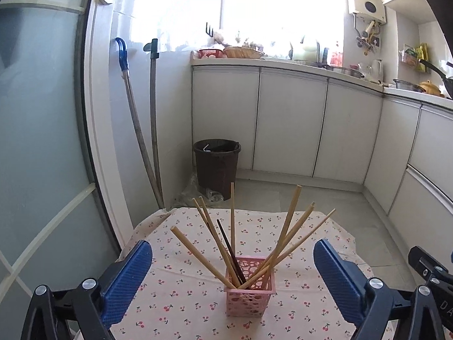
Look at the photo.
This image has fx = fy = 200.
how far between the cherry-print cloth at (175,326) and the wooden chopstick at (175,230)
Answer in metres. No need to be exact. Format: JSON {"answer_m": 0.21}
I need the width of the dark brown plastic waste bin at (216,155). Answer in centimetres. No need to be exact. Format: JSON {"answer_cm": 21}
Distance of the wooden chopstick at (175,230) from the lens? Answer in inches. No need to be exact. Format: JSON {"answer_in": 9}
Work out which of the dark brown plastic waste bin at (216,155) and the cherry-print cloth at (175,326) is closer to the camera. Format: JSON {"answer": "cherry-print cloth"}
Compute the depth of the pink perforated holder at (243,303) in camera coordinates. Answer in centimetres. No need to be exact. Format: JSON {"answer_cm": 29}
